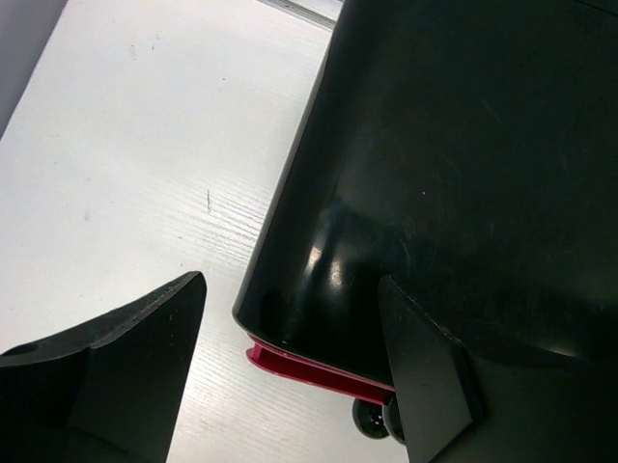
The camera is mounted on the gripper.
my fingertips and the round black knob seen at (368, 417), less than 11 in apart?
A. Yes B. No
A. Yes
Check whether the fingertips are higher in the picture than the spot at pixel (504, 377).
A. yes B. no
A. yes
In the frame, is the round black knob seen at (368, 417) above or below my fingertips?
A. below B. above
A. below
